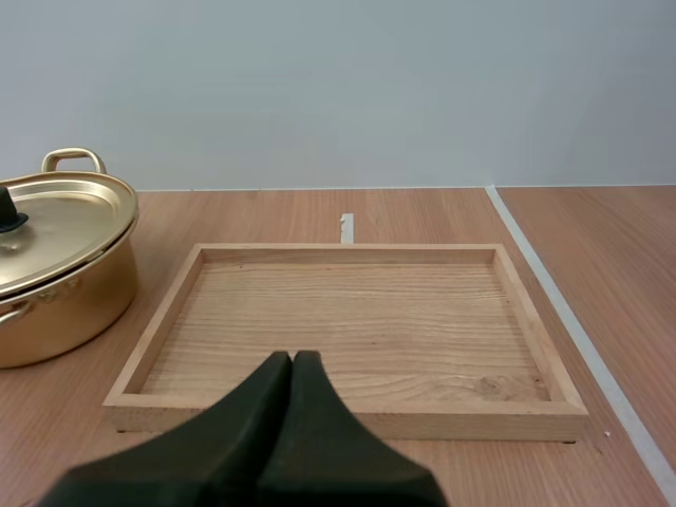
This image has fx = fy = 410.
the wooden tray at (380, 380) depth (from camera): 25.1 cm
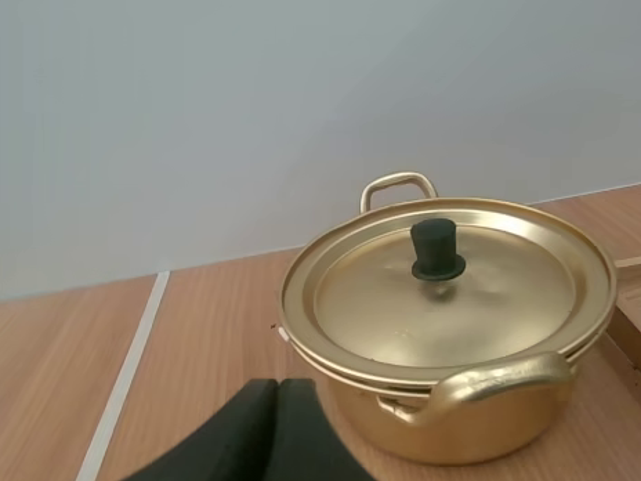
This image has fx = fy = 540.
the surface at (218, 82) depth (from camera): 42.2 cm
